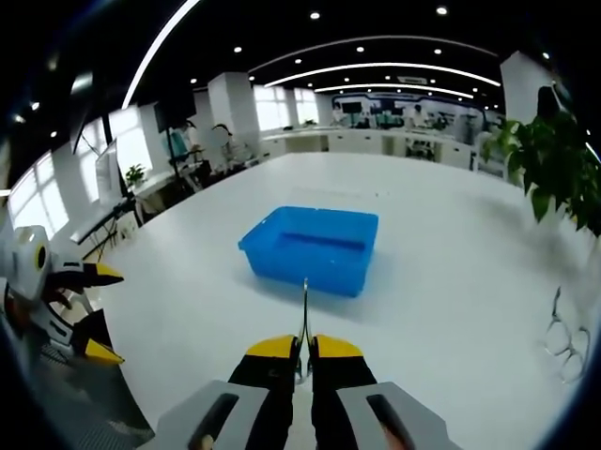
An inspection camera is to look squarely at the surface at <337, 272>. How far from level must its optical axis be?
Roughly 2 deg.
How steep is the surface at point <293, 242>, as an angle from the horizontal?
Roughly 5 deg.
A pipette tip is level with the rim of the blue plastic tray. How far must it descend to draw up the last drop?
Roughly 4.9 cm.
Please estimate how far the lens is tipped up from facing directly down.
Roughly 60 deg.
